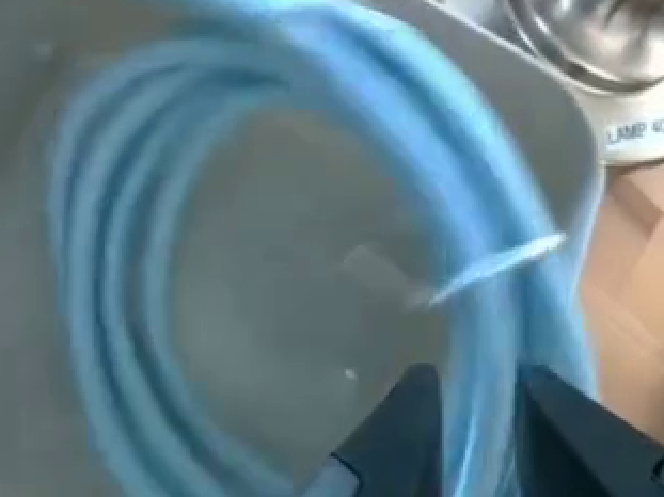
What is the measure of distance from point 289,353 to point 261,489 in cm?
3.9

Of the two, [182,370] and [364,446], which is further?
[182,370]

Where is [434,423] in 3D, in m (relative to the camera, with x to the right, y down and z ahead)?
(0.013, 0.022, 0.083)

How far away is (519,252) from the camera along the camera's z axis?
0.119 metres

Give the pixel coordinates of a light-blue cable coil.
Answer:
(152,289)

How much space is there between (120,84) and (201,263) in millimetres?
60

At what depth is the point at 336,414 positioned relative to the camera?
204 mm

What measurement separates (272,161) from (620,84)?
0.110m

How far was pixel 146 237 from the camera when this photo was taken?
0.180 meters

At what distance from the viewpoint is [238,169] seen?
0.676 feet

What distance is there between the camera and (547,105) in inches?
6.22

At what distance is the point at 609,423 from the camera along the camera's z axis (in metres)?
0.080

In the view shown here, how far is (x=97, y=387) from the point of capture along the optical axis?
0.174 metres

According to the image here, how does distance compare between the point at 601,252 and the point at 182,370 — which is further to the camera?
the point at 601,252

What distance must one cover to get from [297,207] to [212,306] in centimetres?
3.8

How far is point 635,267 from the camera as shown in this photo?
24.6 centimetres

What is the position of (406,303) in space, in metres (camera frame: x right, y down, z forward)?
(0.023, 0.017, 0.209)

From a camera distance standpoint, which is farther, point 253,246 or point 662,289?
point 662,289
